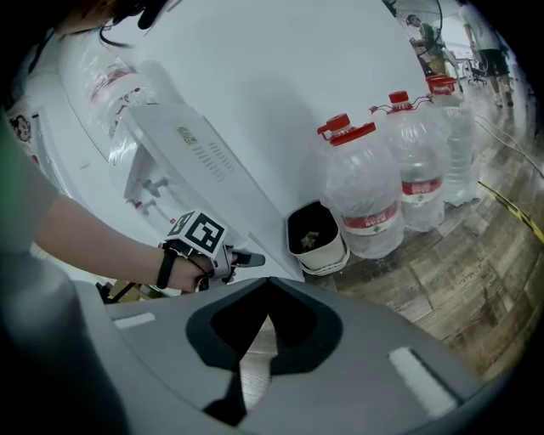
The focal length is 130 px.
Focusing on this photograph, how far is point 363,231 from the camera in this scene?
1.227 feet

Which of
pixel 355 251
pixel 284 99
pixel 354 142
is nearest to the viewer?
pixel 354 142

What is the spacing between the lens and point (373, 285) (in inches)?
14.48

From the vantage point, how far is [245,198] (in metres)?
0.411

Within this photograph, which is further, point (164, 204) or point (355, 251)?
point (355, 251)

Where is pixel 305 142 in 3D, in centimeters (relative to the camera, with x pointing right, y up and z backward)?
(12.5, 27.5, -44.3)

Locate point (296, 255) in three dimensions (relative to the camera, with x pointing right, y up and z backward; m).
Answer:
(0.080, -0.138, -0.423)

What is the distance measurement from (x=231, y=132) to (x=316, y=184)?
40.7 cm

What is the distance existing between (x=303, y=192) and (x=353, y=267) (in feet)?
1.272

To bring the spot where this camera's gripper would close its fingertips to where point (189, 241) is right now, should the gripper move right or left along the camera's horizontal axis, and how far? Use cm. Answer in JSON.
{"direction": "left", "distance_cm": 11.4}

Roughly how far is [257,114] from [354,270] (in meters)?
0.709

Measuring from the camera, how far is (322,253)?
1.328 feet

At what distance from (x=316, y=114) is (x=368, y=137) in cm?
23.0

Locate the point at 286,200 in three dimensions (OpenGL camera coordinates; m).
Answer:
(0.066, 0.064, -0.589)

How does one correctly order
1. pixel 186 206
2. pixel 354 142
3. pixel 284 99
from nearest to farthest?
1. pixel 354 142
2. pixel 186 206
3. pixel 284 99

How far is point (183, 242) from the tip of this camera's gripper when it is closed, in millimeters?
153

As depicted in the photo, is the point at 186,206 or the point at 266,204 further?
the point at 266,204

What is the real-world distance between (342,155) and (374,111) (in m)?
0.248

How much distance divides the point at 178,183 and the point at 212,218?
126mm

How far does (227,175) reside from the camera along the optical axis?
1.226 ft

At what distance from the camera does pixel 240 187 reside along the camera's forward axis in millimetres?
412

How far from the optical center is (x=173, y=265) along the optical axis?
0.164 meters

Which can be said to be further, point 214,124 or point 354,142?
point 214,124

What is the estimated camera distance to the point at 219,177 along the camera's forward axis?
1.116 feet

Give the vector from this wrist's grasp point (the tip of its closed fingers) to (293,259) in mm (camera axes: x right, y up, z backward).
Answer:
(96, -137, -418)

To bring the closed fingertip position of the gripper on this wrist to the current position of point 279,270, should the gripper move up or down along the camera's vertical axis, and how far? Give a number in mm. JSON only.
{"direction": "down", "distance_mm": 163}

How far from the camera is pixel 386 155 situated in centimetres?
24.5
